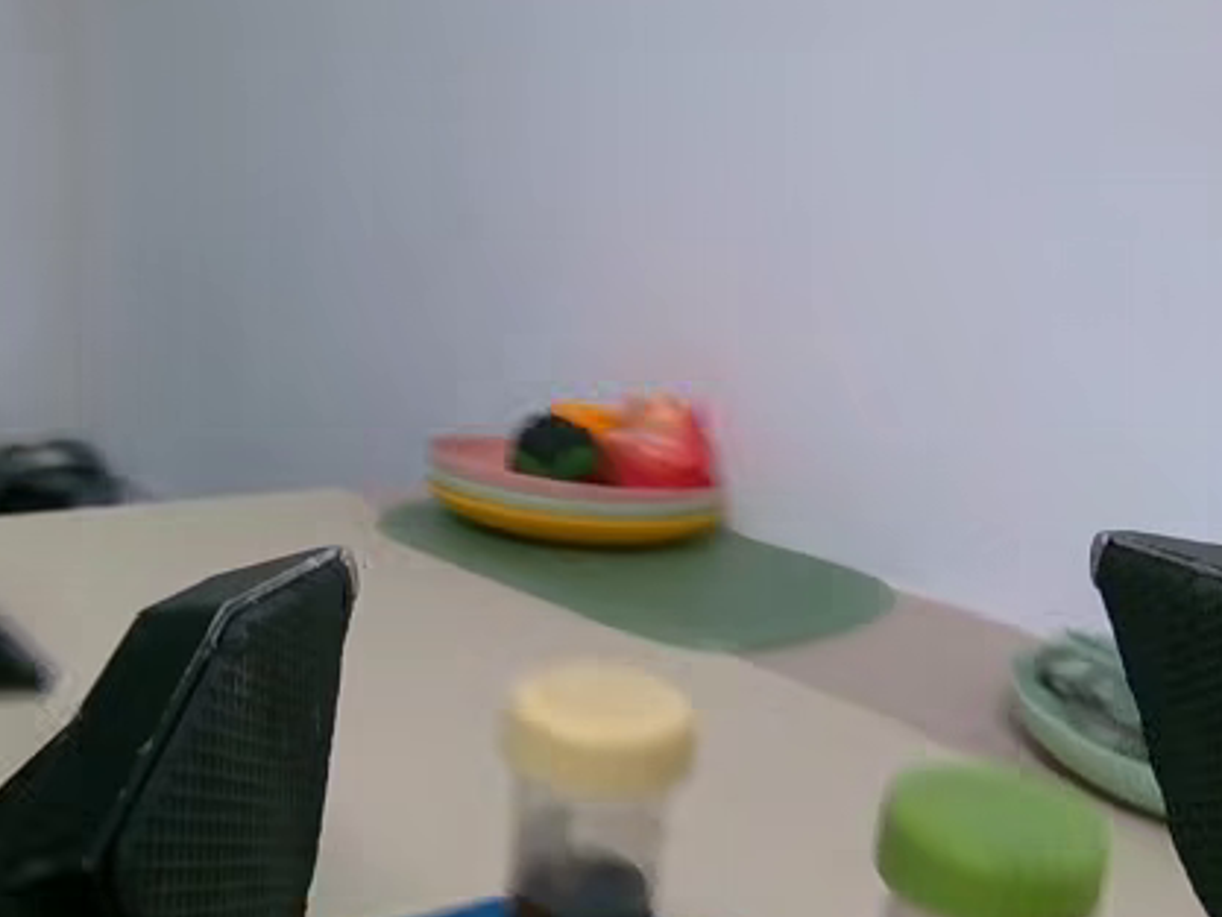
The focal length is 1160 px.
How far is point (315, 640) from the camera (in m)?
0.094
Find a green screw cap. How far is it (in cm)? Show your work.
Position in the image: (991, 848)
Edge pixels: (880, 823), (1103, 873)
Apparent size = √((1103 − 880)² + (873 − 823)²) = 229 px
Real size ≈ 3.1 cm
Distance from the camera = focal length × real size / apparent size = 1160 × 3.1 / 229 = 15.7 cm
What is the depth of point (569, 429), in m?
0.744
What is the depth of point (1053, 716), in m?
0.487
